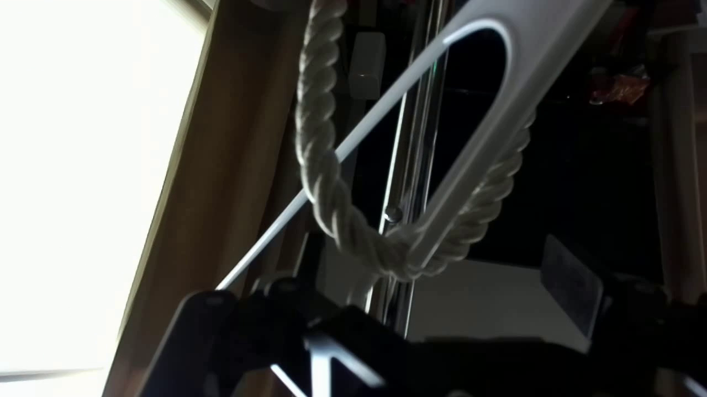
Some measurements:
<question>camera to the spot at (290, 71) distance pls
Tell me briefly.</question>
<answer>105.8 cm or so.</answer>
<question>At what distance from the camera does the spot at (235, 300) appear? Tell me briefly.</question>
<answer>11.0 cm.</answer>
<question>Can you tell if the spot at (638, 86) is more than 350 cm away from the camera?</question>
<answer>no</answer>
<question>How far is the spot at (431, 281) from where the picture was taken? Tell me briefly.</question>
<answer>The camera is 147.7 cm from the spot at (431, 281).</answer>
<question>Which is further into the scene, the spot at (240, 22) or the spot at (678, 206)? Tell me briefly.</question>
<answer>The spot at (678, 206) is deeper.</answer>
